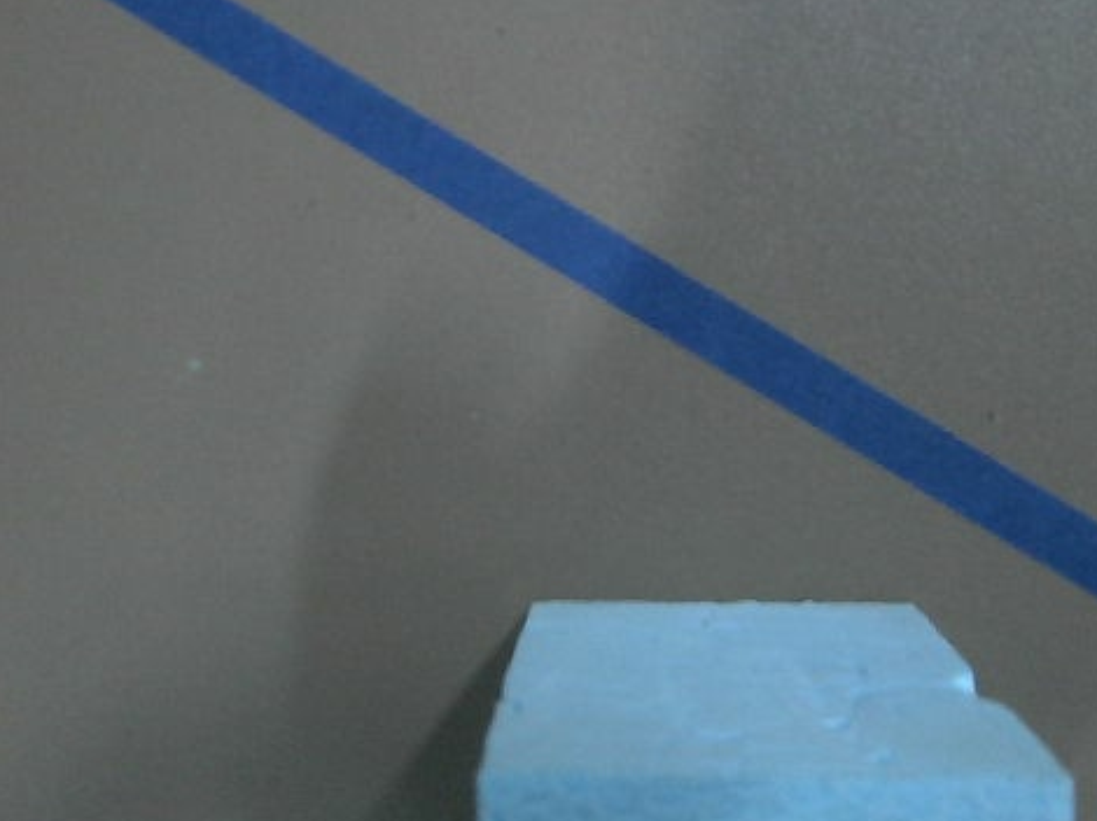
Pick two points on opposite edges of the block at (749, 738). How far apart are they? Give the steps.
Physical size ≈ 5.8 cm
Edge pixels: (488, 738), (1035, 738)
Apparent size = 1035 - 488 = 547 px
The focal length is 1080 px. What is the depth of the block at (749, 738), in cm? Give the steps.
Depth = focal length * physical size / apparent size = 1080 * 5.8 / 547 = 11.5 cm
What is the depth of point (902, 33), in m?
0.16
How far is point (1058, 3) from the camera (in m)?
0.16
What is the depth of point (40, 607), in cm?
16.5
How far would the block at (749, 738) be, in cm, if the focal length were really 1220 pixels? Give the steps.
Depth = focal length * physical size / apparent size = 1220 * 5.8 / 547 = 12.9 cm
